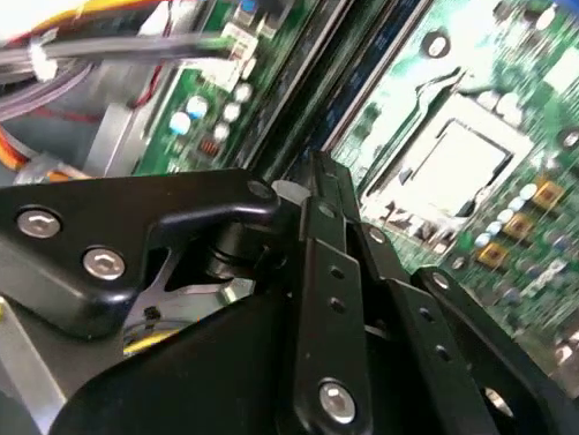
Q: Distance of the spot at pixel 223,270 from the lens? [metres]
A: Approx. 0.113 metres
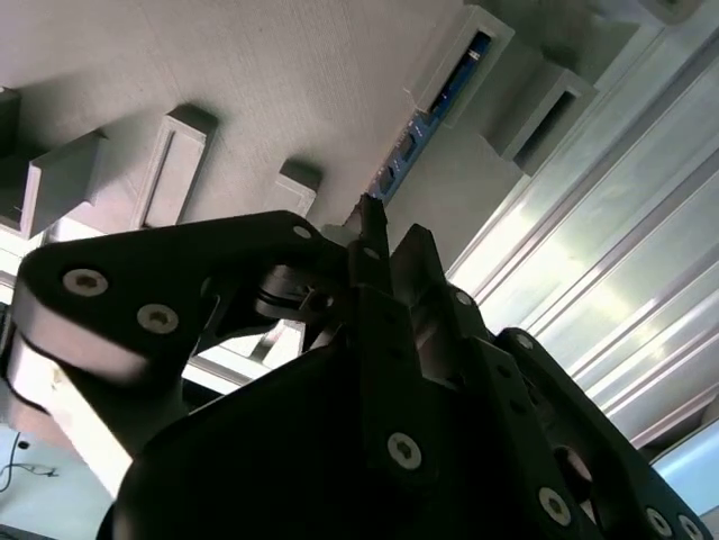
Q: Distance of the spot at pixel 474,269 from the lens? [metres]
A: Approx. 0.218 metres
